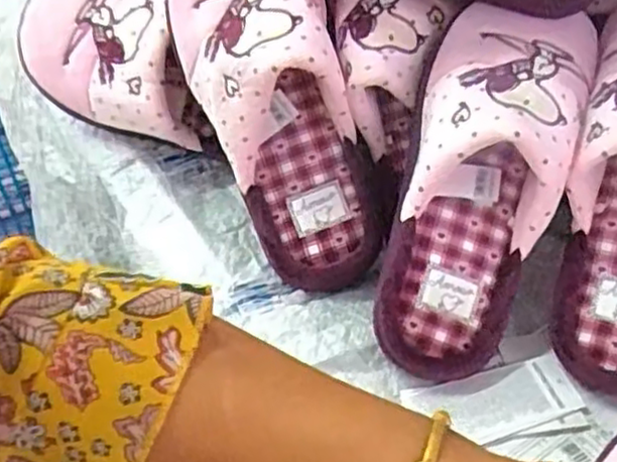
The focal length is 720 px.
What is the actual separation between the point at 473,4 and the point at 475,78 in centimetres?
6.2

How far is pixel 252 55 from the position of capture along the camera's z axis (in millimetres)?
402

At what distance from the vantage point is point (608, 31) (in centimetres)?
42.3

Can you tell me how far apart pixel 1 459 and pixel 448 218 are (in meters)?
0.249

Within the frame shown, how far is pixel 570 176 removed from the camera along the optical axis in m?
0.387

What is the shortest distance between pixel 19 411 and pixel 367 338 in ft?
0.666

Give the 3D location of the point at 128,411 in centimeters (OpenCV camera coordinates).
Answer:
(-6.4, 6.5, 27.3)

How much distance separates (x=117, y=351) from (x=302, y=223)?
19.4 centimetres

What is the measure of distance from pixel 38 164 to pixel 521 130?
0.432 metres

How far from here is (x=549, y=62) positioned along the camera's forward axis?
39.5 cm

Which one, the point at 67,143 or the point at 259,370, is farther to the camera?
the point at 67,143

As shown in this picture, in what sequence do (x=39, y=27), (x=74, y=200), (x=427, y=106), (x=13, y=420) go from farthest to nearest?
(x=74, y=200)
(x=39, y=27)
(x=427, y=106)
(x=13, y=420)

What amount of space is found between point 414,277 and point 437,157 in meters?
0.070

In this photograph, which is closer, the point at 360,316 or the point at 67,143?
the point at 360,316

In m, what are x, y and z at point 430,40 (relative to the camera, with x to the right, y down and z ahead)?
(0.077, -0.119, 0.439)

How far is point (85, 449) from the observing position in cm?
27.7

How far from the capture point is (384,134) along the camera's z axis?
0.457m

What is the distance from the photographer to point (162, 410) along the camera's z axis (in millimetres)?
271

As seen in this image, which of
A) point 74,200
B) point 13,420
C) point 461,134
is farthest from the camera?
point 74,200

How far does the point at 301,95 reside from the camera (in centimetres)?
45.5

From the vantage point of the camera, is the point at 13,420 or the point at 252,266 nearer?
the point at 13,420

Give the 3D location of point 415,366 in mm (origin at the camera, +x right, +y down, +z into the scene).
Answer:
(60, 75, 402)

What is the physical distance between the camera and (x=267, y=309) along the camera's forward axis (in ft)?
1.450
